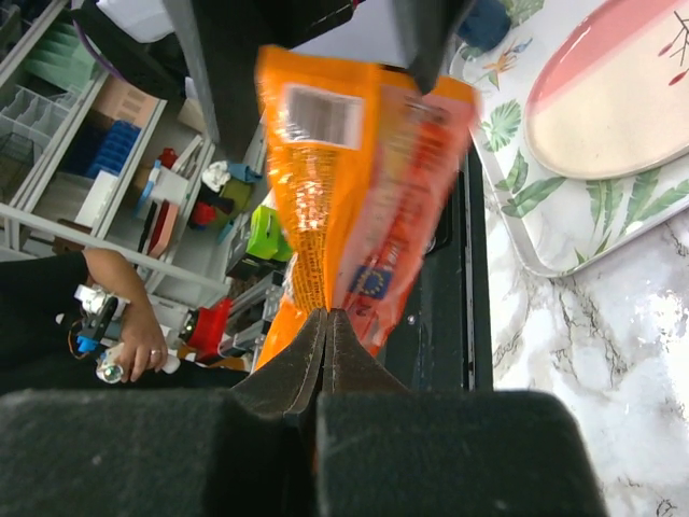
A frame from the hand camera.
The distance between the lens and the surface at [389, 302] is 15.2 cm.
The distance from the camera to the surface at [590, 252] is 35.7 cm.
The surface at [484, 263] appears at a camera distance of 46.4 cm.
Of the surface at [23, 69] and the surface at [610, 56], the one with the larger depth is the surface at [23, 69].
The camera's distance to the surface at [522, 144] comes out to 47.0 cm.
